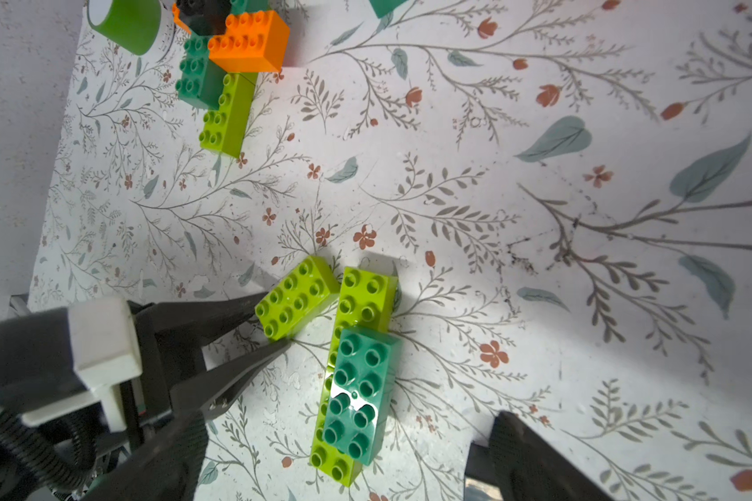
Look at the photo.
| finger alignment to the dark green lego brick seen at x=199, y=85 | left: 0.128 m, then up: 0.099 m |
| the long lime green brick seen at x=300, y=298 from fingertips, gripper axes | left: 0.035 m, then down: 0.025 m, then forward: 0.109 m |
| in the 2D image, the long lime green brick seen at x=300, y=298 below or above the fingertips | above |
